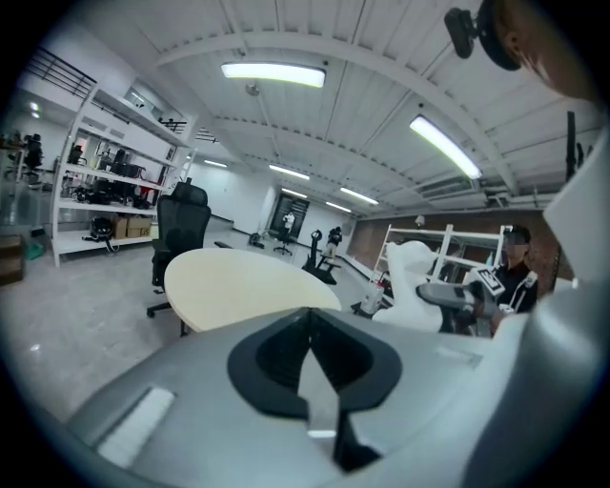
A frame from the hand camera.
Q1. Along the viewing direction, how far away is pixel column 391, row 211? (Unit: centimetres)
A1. Close to 409.7 cm.

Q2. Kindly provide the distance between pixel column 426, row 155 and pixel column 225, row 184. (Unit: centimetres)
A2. About 550.6 cm apart.

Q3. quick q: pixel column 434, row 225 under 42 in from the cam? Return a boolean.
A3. false

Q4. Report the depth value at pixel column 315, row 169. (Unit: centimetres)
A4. 373.5 cm, roughly.

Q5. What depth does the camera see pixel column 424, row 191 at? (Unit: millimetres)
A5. I'd estimate 2300 mm.

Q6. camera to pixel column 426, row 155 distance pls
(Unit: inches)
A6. 63.6 in from the camera.

